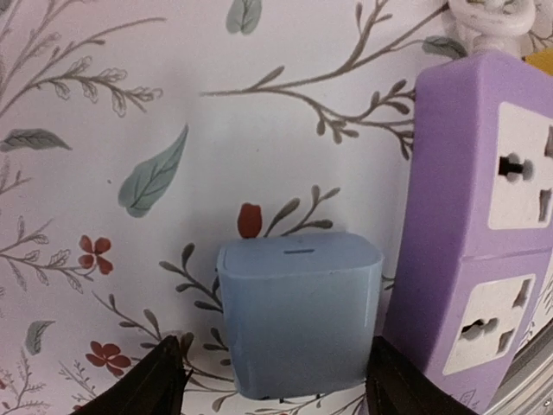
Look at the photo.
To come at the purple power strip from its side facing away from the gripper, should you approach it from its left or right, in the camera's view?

Right

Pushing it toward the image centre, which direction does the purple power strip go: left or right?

Left

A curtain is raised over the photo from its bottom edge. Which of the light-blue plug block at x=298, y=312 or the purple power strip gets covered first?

The light-blue plug block

